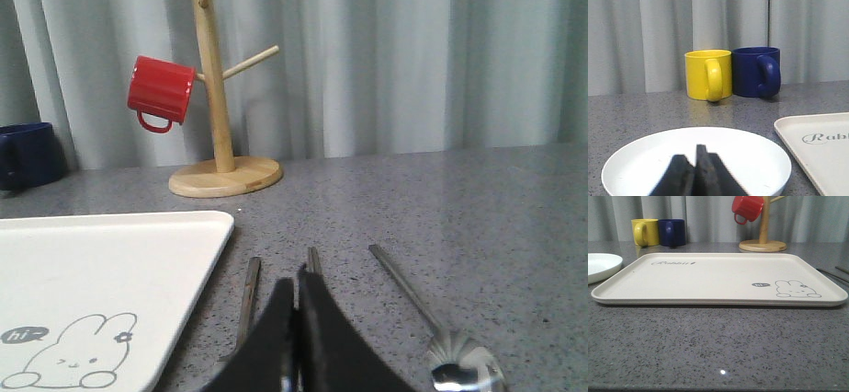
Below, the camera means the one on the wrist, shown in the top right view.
Say whether the point at 823,55 sits closer to the lens than the plate located at 749,159 does. (yes/no)
Answer: no
Quick one: depth of the point at 752,115?
Answer: 53.7 cm
Estimate the distance between the camera and the point at 694,161.
Answer: 39.4 cm
Is it more than 140 cm from the camera to the point at 596,19? (yes/no)
Answer: no
Tell me if the point at 747,166 is nearer to the camera than 20 cm. (yes/no)
Answer: no
Straight-line distance, the plate located at 749,159 to the point at 651,143?
Answer: 12.1 cm
